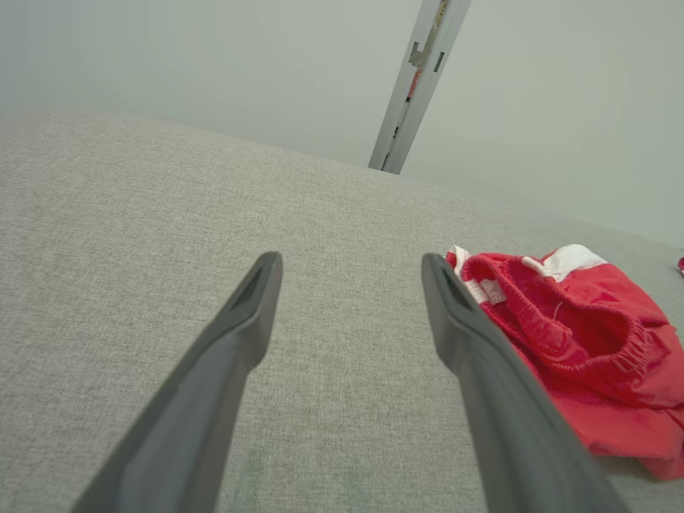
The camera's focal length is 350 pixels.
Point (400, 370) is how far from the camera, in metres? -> Approx. 0.210 metres
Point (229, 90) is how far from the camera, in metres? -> Approx. 0.633 metres
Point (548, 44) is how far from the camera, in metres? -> Approx. 0.629 metres
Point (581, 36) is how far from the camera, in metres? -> Approx. 0.625 metres
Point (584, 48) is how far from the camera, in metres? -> Approx. 0.639 metres
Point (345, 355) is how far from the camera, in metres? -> Approx. 0.208 metres
